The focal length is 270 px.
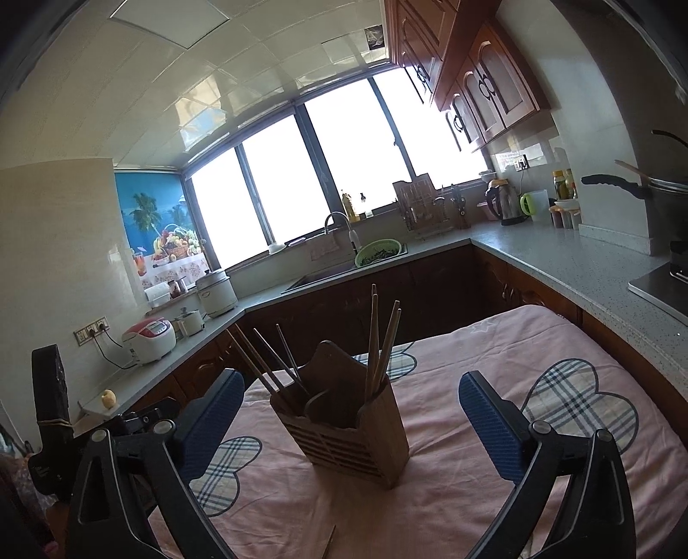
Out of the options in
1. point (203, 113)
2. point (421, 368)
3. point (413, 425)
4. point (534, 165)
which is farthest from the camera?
point (203, 113)

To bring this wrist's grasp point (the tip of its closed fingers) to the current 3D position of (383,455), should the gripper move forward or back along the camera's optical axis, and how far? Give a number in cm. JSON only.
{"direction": "forward", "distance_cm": 11.8}

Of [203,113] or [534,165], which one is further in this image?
[203,113]

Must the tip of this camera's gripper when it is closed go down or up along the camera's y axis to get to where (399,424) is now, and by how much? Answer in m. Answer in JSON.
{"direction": "down", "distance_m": 0.113}

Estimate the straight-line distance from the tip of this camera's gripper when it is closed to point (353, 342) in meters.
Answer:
1.477

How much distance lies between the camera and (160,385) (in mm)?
871

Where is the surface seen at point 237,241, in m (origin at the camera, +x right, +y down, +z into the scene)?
(-1.030, -0.497, 2.254)

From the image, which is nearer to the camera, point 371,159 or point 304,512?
point 304,512

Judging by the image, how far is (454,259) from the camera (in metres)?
1.333

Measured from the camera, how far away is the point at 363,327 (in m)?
1.544

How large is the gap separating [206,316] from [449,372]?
6.056 ft

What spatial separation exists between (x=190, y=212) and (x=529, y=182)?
2782 mm

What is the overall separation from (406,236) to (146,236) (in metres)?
1.979

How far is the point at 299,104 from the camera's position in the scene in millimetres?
1785

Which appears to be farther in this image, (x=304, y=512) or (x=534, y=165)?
(x=534, y=165)

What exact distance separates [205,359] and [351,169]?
1721 millimetres

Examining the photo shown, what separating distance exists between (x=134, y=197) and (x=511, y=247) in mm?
2416

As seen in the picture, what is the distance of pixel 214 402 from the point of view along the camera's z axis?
0.082 metres

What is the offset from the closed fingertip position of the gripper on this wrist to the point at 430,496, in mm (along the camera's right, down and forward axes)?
(89, 186, 91)

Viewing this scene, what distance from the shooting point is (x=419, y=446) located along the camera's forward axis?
0.301 m

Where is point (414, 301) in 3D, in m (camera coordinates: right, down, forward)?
(0.364, 0.034, 1.445)

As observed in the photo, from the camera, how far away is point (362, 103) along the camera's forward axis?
5.815 ft

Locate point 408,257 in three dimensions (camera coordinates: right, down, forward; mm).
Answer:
(311, -200, 1364)

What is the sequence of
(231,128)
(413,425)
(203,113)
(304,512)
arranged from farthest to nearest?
(231,128), (203,113), (413,425), (304,512)

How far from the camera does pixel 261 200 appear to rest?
2123mm

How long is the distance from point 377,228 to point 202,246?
1619 mm

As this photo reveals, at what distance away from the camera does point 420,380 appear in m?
0.436
